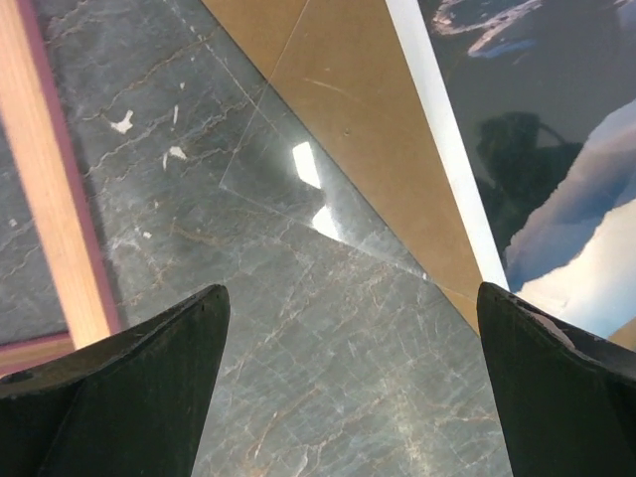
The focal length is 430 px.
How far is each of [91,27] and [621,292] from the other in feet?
1.223

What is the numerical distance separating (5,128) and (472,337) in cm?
27.8

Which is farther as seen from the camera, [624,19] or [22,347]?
[624,19]

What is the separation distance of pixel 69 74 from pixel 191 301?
12.6 centimetres

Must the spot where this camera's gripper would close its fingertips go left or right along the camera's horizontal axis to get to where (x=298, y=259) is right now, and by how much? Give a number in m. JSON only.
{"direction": "left", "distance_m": 0.022}

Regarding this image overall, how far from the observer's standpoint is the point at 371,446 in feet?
0.949

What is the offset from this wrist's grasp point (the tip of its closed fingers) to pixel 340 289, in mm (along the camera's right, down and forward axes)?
(2, 11, 101)

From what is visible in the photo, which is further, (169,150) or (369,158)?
(369,158)

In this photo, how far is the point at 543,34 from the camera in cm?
23.3

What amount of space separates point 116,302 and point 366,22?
0.183m

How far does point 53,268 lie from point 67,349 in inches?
1.55

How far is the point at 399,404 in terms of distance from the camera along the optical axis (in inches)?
11.25

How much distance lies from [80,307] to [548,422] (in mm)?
199

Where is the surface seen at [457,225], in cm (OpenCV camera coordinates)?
(8.5, -0.8, 25.3)

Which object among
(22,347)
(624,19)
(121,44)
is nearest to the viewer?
(121,44)

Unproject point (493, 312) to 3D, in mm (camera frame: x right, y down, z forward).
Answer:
(53, 23, 126)

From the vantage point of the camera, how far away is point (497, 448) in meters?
0.324

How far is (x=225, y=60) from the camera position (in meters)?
0.201

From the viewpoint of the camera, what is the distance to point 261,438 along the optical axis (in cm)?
26.4

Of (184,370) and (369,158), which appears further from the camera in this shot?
(369,158)

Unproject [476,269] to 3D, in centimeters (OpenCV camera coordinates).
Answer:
(10.1, 2.0, 26.6)

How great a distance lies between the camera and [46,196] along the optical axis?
0.637 ft

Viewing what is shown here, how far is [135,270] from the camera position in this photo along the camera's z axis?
0.217 m

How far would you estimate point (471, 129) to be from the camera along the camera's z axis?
0.780 feet

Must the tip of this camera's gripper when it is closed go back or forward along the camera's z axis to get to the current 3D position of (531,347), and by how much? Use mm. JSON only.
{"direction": "back", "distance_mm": 51}

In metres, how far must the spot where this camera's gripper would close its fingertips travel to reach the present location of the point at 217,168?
0.103

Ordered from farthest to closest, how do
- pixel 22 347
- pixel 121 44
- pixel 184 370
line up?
pixel 22 347 > pixel 121 44 > pixel 184 370
